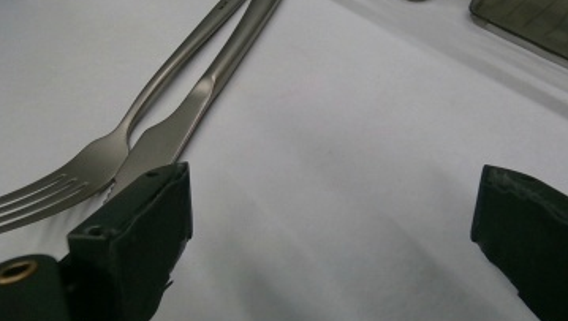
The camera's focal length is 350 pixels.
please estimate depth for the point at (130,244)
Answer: 65 mm.
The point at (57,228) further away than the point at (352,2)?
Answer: No.
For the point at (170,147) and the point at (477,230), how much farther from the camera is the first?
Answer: 54 mm.
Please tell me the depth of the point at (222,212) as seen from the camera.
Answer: 128 mm.
